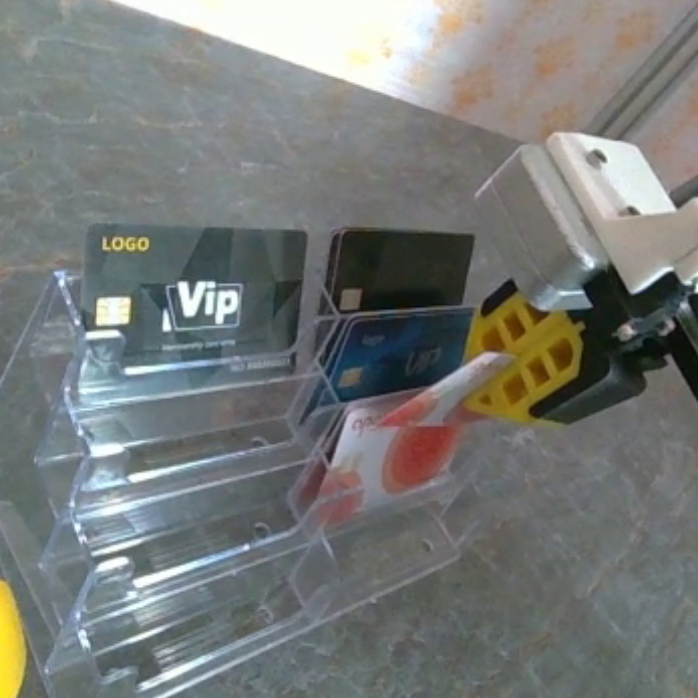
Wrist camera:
Q: How far am I from the credit card at (x=194, y=296), measured at the fingertips? Give it in millimeters. Return JSON.
A: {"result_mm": 183}
Q: Straight-line distance, gripper fingertips to the holder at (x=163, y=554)? Give it in millimeters. Return JSON.
A: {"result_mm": 184}
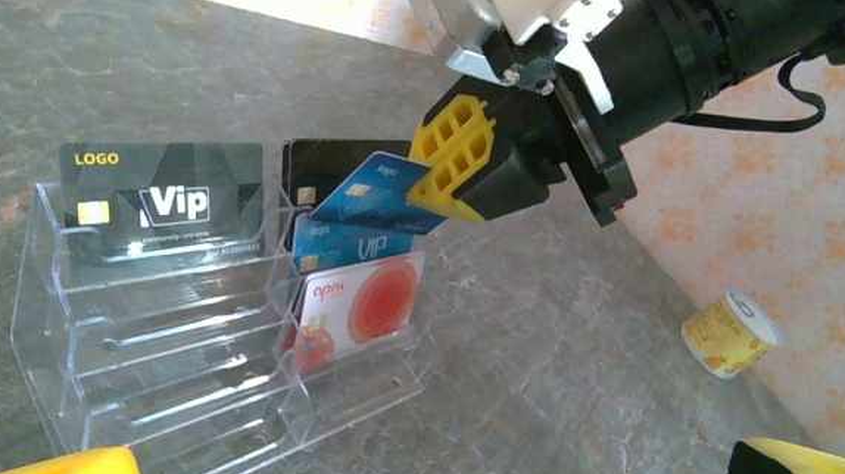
Q: How far am I from the blue card at (x=370, y=200), measured at the fingertips? Give it in millimeters. Return JSON.
A: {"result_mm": 200}
Q: Straight-line distance, gripper fingertips to the black Vip card at (x=150, y=197)? Give it in millimeters. Return JSON.
A: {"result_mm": 191}
